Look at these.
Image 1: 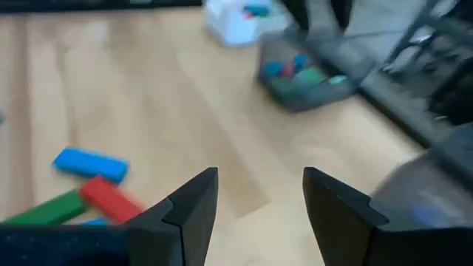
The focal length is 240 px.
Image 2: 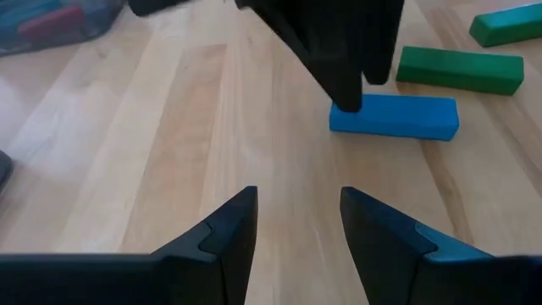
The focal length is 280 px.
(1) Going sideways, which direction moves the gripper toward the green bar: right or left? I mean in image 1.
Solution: left
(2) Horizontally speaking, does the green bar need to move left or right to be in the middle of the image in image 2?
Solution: left
